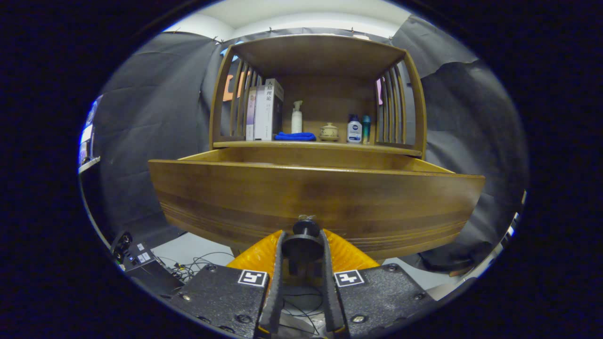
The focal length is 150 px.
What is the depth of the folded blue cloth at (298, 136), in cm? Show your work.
Actual size: about 14.5 cm
Opposite edges: (275, 136), (315, 137)
Size in pixels = sqrt((315 - 275)^2 + (137 - 136)^2) = 40 px
Depth = focal length * actual size / size in pixels = 150 * 14.5 / 40 = 54.4 cm
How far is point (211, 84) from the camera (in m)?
0.886
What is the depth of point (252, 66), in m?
0.445
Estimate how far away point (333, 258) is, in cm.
8.8
